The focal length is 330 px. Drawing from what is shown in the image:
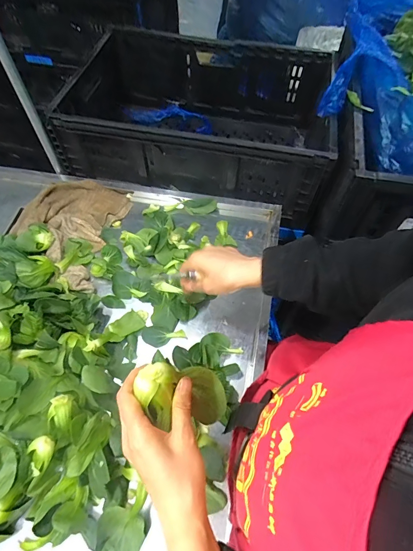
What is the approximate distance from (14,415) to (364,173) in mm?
650

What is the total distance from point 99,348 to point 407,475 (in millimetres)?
489

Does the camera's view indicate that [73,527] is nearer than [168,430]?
No

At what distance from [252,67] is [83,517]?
3.355ft

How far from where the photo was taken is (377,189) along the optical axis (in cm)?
54.8

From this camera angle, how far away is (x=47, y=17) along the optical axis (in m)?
0.99

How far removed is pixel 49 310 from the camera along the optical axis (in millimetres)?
542

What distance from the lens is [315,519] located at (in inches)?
7.22

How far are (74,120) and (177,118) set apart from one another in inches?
15.72

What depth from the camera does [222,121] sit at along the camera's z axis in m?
0.96

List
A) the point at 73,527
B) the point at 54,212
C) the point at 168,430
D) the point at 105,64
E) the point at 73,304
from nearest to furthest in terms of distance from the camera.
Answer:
1. the point at 168,430
2. the point at 73,527
3. the point at 73,304
4. the point at 54,212
5. the point at 105,64

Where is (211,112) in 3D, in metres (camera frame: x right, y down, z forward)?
(0.014, -0.502, 1.005)

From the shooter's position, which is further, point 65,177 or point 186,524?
point 65,177

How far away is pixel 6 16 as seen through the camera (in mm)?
1002

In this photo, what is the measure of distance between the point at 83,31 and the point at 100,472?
1.21m

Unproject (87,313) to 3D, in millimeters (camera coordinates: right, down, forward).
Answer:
(-206, 65, 568)

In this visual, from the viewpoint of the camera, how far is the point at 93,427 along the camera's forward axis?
481 millimetres

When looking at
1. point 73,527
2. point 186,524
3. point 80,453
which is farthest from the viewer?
point 80,453

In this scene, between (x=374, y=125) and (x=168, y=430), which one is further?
(x=374, y=125)

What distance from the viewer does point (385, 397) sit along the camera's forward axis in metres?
0.19

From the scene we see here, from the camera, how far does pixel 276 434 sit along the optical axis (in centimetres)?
26.7

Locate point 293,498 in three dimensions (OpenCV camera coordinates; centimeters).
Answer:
(5.6, 14.4, 21.0)

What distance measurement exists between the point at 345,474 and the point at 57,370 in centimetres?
47.0
